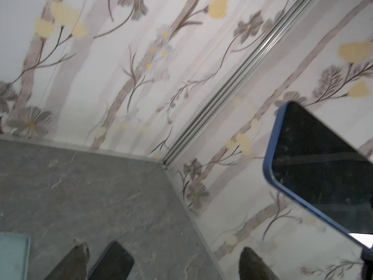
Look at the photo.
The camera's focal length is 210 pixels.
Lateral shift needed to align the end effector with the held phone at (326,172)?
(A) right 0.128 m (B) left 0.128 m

A

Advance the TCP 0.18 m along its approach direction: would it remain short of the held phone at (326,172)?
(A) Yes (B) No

B

